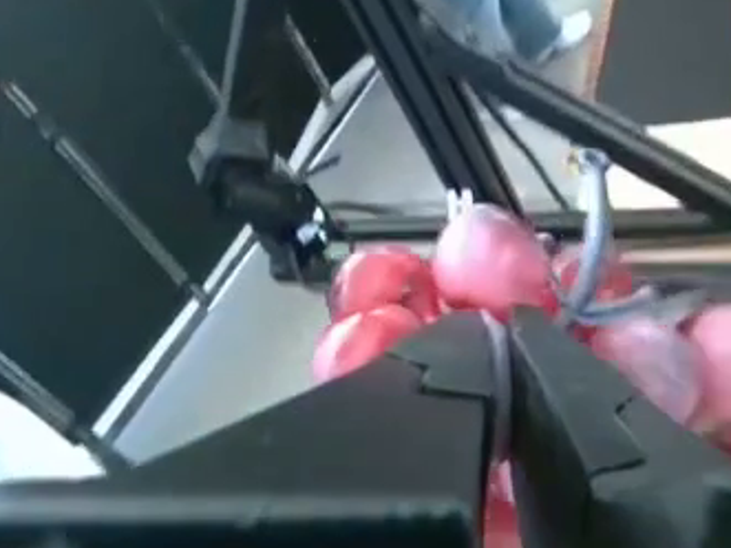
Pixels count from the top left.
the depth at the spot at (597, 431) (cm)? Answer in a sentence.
The camera sees the spot at (597, 431) at a depth of 7.0 cm.
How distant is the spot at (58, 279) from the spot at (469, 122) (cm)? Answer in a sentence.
The vector from the spot at (469, 122) to the spot at (58, 279) has a length of 186.6 cm.
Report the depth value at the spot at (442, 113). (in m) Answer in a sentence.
The estimated depth of the spot at (442, 113) from the camera is 0.453 m.
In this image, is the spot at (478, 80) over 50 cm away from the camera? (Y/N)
N
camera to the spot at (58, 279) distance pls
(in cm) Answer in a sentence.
The z-distance from the camera to the spot at (58, 279) is 206.9 cm.
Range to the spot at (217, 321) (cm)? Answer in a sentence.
Seen from the camera, the spot at (217, 321) lies at a depth of 237.7 cm.
